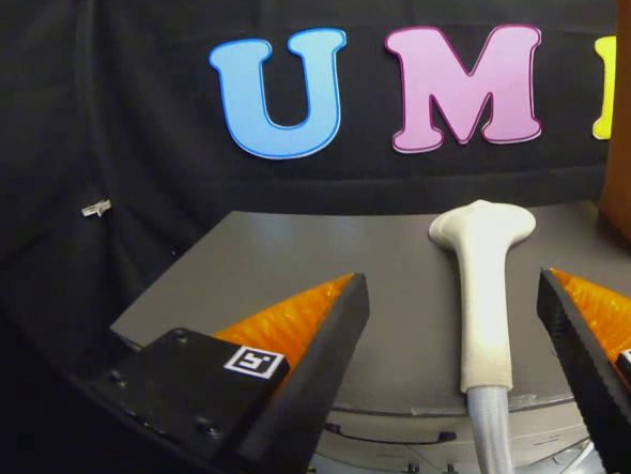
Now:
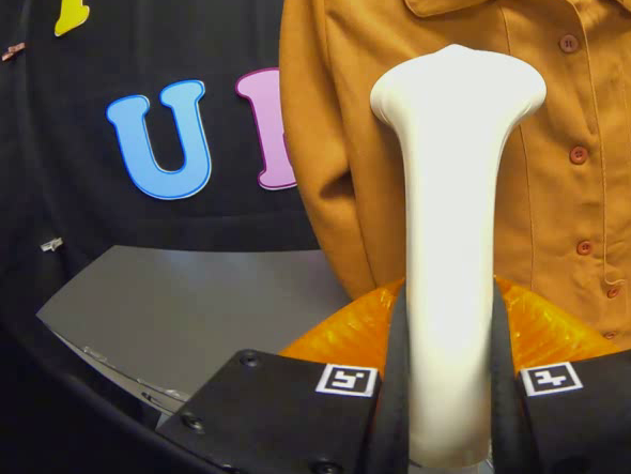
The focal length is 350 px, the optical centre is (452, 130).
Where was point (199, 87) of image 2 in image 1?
[339, 37]
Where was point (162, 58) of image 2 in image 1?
[293, 3]
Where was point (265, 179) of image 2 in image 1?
[401, 141]
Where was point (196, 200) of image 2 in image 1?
[310, 160]
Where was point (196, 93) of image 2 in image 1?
[335, 43]
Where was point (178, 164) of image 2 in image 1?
[297, 119]
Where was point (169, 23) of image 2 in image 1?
out of view
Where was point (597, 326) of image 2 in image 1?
out of view
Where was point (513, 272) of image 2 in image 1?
out of view
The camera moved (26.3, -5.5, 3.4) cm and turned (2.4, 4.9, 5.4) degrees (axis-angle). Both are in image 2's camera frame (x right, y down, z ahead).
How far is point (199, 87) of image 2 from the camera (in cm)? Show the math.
Same point in image 1: (339, 37)
Lens distortion: too large to triangulate
Depth ≈ 64.2 cm
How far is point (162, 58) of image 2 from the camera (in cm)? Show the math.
Same point in image 1: (293, 3)
Lens distortion: too large to triangulate
Depth ≈ 59.5 cm
